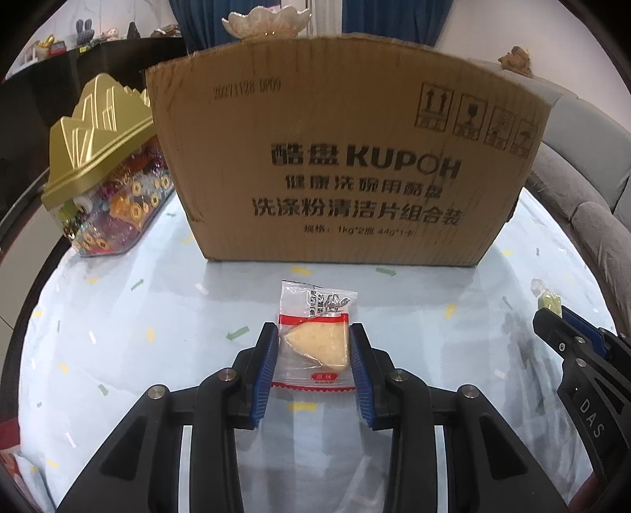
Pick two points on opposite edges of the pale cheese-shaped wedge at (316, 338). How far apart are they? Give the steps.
Actual span ~ 2.0 cm
Edge pixels: (316, 360), (317, 321)
Span in pixels = sqrt((317 - 316)**2 + (360 - 321)**2) = 39 px
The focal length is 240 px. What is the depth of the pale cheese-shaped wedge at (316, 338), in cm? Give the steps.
Distance from the camera = focal length * actual span / span in pixels = 240 * 2.0 / 39 = 12.3 cm
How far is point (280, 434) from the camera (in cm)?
10.7
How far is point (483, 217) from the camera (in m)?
0.135
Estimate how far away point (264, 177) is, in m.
0.126
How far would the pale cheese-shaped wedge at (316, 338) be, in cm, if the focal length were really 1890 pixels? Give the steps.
Distance from the camera = focal length * actual span / span in pixels = 1890 * 2.0 / 39 = 96.9 cm
